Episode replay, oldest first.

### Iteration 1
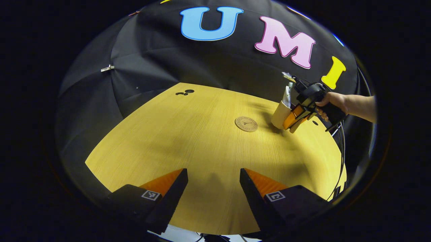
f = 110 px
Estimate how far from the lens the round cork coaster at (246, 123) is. Roughly 39.2 cm

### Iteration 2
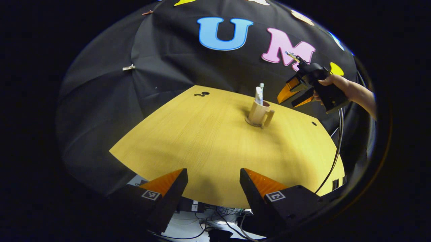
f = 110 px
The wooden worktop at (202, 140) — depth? Roughly 34.1 cm
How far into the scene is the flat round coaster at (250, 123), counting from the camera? Roughly 45.8 cm
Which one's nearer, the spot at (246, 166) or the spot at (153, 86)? The spot at (246, 166)
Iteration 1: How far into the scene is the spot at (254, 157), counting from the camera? Roughly 26.9 cm
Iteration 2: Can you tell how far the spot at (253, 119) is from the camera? Roughly 44.9 cm
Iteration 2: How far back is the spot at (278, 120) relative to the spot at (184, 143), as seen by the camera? Roughly 19.4 cm
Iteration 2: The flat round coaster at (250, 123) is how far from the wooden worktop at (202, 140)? Roughly 24.0 cm
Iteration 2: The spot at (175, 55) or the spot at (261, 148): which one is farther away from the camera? The spot at (175, 55)
